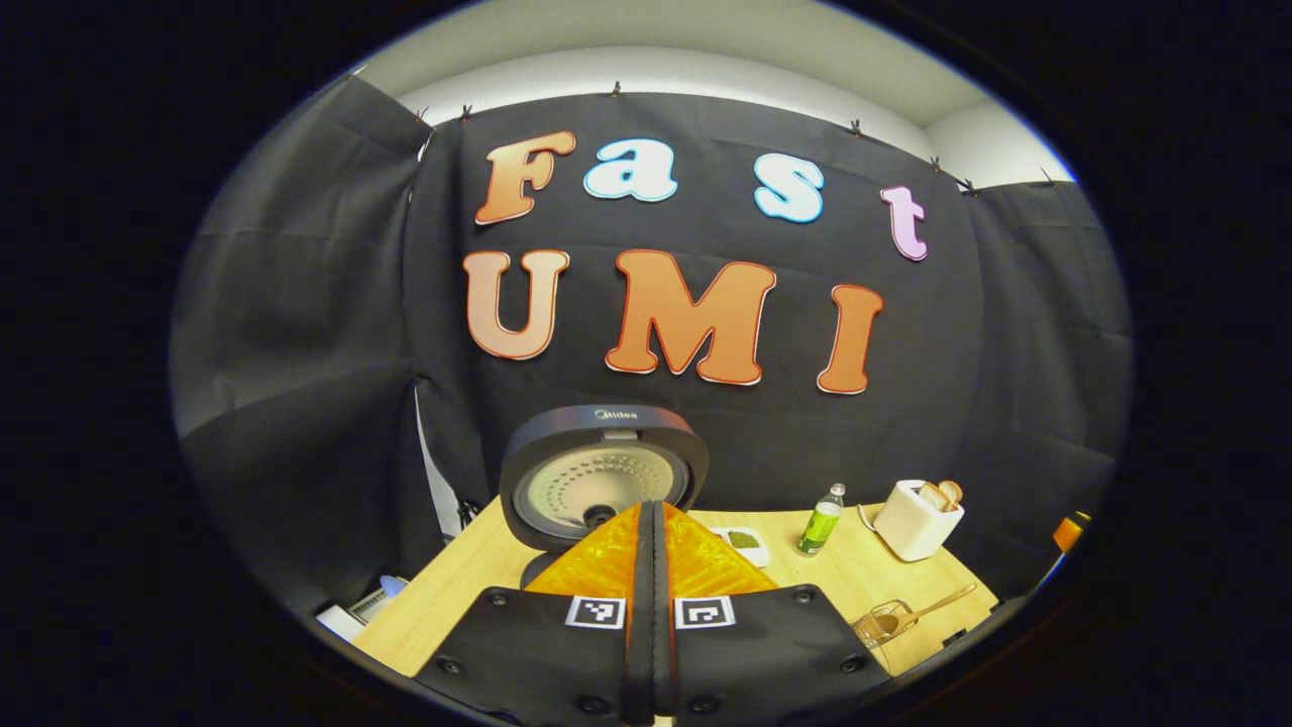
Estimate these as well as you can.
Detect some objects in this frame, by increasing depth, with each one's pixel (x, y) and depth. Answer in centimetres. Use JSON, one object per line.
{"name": "green label bottle", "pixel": [828, 511], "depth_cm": 51.0}
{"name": "blue letter", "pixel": [789, 193], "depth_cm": 64.9}
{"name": "blue letter", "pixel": [640, 168], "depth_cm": 67.7}
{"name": "orange letter", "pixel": [857, 306], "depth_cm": 68.4}
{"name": "orange letter", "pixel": [531, 161], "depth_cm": 69.0}
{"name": "orange letter", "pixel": [658, 297], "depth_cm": 72.4}
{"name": "orange letter", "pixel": [485, 270], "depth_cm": 77.5}

